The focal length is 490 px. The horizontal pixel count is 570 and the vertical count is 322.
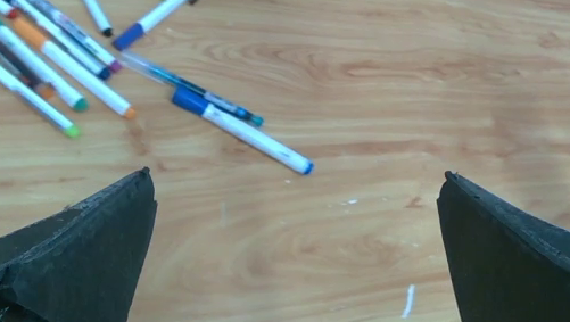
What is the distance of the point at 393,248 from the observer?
48.5 centimetres

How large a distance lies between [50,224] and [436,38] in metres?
0.601

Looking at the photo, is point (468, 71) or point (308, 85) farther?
point (468, 71)

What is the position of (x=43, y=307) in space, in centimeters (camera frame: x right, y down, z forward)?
(-4.1, 2.5, 8.7)

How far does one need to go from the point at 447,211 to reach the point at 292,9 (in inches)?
17.43

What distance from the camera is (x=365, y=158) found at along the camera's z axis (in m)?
0.510

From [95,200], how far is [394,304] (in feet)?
1.304

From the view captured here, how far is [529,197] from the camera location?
589 mm

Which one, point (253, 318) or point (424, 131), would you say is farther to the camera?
point (424, 131)

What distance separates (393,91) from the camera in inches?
21.98

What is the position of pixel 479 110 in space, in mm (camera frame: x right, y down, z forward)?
(245, -63, 607)

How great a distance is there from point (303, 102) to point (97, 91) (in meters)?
0.197

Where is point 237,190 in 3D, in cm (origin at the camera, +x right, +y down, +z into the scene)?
(-4.2, 2.5, 44.1)

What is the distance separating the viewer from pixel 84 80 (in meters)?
0.411

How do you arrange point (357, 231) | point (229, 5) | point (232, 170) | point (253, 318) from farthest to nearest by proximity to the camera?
point (229, 5), point (357, 231), point (232, 170), point (253, 318)

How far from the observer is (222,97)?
467mm

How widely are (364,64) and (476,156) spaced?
0.566 ft

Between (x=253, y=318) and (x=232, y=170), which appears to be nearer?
(x=253, y=318)

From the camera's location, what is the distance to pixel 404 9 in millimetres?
617

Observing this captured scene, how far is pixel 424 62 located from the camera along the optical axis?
597 mm

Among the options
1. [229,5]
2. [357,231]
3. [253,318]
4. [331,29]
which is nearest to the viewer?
[253,318]

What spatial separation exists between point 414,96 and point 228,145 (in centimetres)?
24.3

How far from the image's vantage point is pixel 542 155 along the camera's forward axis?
62.6 cm
